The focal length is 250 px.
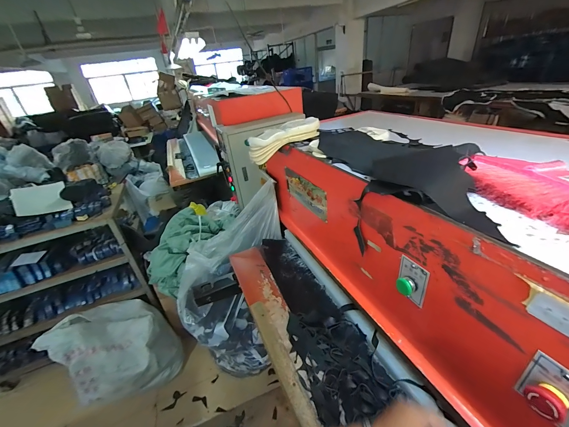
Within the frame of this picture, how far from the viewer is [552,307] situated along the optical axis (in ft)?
0.930

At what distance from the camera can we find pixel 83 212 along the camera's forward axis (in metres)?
1.339

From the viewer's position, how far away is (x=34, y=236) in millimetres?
1209

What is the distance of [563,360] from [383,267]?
12.85 inches

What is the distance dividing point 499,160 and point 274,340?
632 millimetres

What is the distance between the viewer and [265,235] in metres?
1.043

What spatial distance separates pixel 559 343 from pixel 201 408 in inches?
62.62

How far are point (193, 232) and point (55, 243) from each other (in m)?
0.708

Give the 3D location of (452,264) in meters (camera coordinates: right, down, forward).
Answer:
(0.260, 0.079, 0.389)

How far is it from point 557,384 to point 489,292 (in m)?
0.116

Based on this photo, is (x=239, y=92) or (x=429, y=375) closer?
(x=429, y=375)

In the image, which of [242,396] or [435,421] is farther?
[242,396]

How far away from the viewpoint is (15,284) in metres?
1.185

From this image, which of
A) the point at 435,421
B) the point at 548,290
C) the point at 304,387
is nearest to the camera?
the point at 548,290

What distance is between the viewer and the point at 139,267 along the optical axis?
158.3 cm

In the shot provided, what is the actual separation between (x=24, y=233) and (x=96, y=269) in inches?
15.22

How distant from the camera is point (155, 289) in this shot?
1.437 metres

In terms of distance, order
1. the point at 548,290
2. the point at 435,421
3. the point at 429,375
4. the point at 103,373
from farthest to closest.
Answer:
the point at 103,373
the point at 429,375
the point at 435,421
the point at 548,290

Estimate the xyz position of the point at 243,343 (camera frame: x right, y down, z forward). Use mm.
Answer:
(-180, 577, 1107)

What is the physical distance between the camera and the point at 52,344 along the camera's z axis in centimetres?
120.6

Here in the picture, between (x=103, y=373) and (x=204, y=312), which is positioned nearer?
(x=204, y=312)

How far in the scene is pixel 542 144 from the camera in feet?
2.030

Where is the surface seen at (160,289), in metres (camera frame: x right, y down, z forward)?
(-0.674, 0.413, 1.367)
